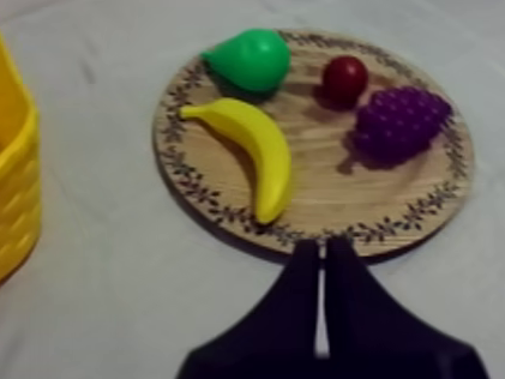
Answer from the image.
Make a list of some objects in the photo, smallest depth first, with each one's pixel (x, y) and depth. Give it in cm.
round wooden plate: [383, 211]; 40.1 cm
yellow banana: [253, 130]; 40.4 cm
purple grape bunch: [396, 125]; 42.3 cm
green plastic pear: [258, 60]; 45.2 cm
red ball: [344, 78]; 47.2 cm

